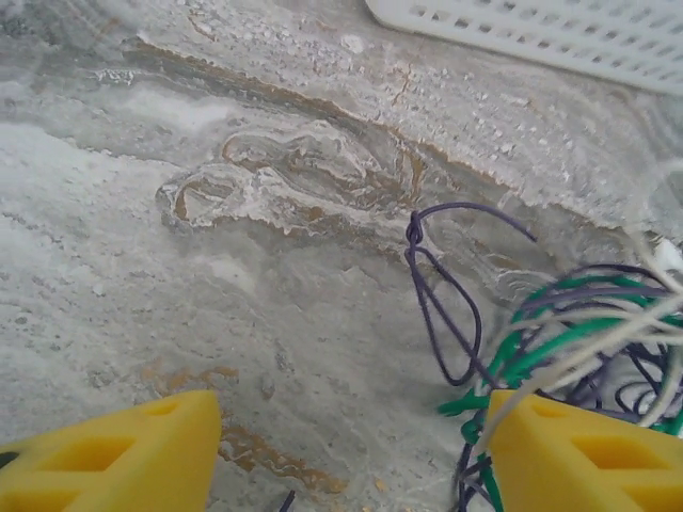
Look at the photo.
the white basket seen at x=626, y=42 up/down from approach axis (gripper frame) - up by 7.8cm
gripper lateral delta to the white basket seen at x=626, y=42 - right by 11.9cm
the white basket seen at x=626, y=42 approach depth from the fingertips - 13.5cm
